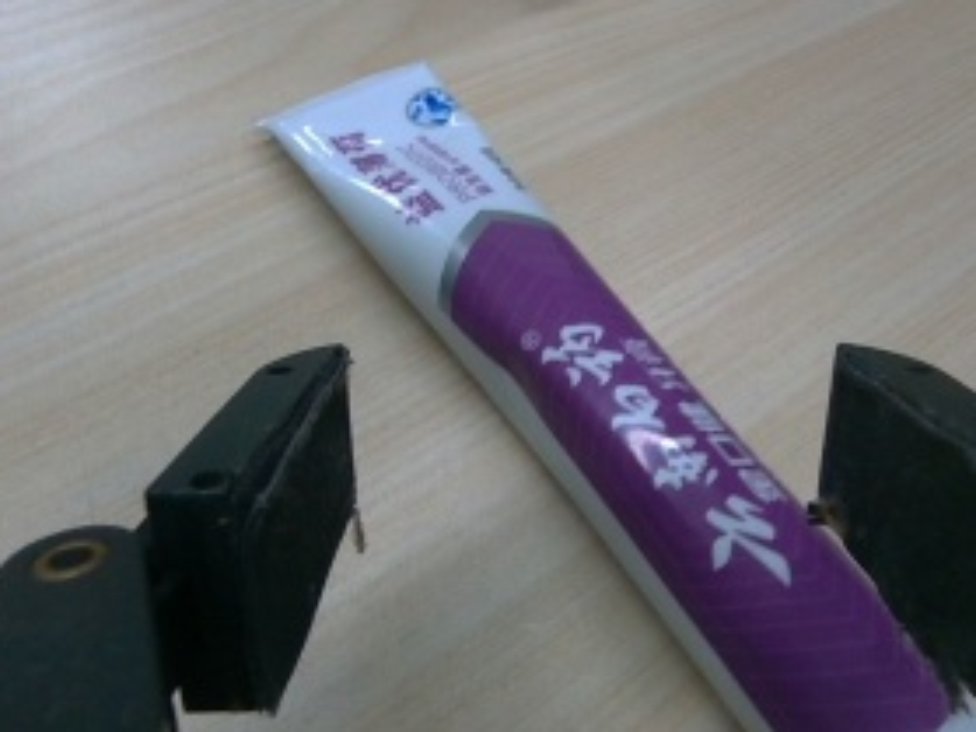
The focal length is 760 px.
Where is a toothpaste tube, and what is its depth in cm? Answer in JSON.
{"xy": [757, 590], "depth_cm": 11.1}
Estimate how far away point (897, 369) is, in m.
0.090
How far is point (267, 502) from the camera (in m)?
0.071
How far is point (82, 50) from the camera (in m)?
0.192
